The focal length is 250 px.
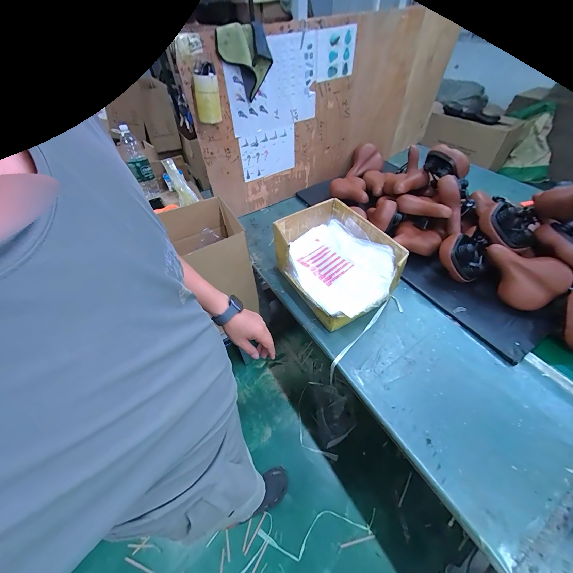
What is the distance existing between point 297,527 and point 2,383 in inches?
53.50

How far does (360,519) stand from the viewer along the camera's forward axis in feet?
3.514

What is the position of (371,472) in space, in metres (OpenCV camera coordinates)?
(0.392, 0.862, 1.167)

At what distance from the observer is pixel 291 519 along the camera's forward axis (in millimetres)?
1083

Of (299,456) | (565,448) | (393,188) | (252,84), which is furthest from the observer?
(299,456)

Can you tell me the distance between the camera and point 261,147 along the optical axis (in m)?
1.143

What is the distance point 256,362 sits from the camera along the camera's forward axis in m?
1.518

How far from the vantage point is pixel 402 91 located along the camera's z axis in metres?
1.348

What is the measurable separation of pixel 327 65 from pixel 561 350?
141.4cm

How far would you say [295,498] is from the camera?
1125 millimetres

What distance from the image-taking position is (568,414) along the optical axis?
67.8 centimetres

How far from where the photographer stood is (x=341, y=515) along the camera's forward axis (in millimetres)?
1080

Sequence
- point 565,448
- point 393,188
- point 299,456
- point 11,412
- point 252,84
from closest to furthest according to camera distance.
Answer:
1. point 11,412
2. point 565,448
3. point 252,84
4. point 393,188
5. point 299,456

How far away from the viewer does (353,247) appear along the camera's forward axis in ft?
3.173

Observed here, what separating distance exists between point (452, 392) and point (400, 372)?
141mm

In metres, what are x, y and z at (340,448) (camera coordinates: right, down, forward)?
(0.266, 0.796, 1.232)

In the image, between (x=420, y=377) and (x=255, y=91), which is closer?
(x=420, y=377)

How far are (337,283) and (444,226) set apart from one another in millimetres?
455

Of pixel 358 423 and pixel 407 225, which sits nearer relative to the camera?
pixel 407 225

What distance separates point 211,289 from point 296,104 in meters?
0.994

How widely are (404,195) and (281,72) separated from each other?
0.704 meters

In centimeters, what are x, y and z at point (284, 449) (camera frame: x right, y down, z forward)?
(-0.8, 80.9, 125.1)

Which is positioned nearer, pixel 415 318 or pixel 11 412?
pixel 11 412
